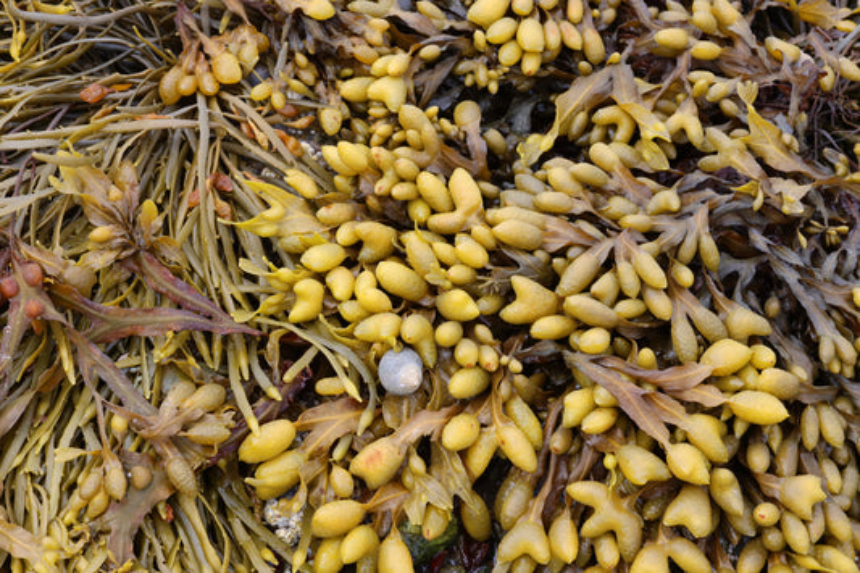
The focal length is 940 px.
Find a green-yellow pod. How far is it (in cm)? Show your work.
Position in the image: (609, 515)
Edge pixels: (575, 481), (638, 549)
Apparent span = √((638 − 575)² + (549 − 481)²) = 93 px
True span ≈ 3.0 cm
Depth = focal length × true span / apparent span = 940 × 3.0 / 93 = 30.3 cm
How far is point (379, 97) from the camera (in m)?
0.361
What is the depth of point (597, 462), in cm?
32.4
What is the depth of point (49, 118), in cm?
37.3
